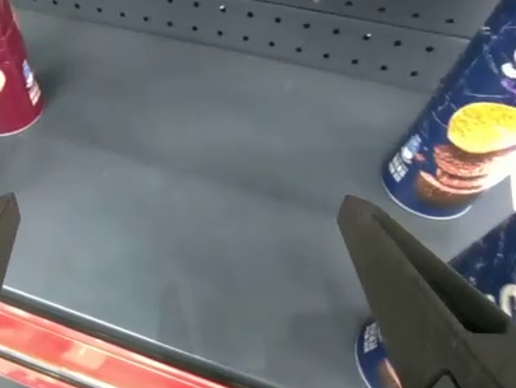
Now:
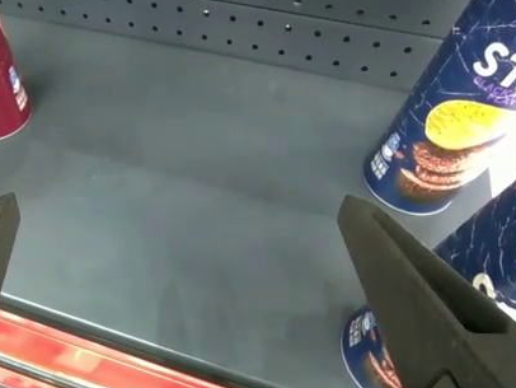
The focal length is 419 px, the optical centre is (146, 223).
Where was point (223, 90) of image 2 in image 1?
[238, 88]
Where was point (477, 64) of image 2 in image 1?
[506, 65]
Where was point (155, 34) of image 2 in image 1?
[170, 30]
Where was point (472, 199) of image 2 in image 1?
[494, 204]
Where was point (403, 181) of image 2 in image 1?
[422, 184]
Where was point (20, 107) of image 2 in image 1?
[33, 102]
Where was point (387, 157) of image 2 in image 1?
[406, 159]
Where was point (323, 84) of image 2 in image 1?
[340, 83]
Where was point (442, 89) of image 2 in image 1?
[468, 91]
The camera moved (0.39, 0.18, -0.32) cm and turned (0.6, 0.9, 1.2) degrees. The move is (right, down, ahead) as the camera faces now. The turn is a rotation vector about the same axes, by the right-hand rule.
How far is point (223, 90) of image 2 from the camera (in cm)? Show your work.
Same point in image 1: (238, 88)
Lens distortion: small
Corrected for the turn = (238, 88) rotated by (-0.6, -0.9, -1.2) degrees = (228, 91)
Disparity in x = 228 - 223 = 5 px, too small to triangulate
Depth ≈ 37.8 cm
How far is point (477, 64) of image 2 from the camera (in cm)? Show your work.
Same point in image 1: (506, 65)
Lens distortion: small
Corrected for the turn = (506, 65) rotated by (-0.6, -0.9, -1.2) degrees = (490, 65)
Disparity in x = 490 - 477 = 13 px
Pixels from centre = 490 - 146 = 344 px
Depth = (focal length × move right - pixels from centre × move ahead) / disparity = (419 × 0.39 - 344 × (-0.32)) / 13 = (163.41 - (-110.08)) / 13 = 273.49 / 13 = 21.0 cm
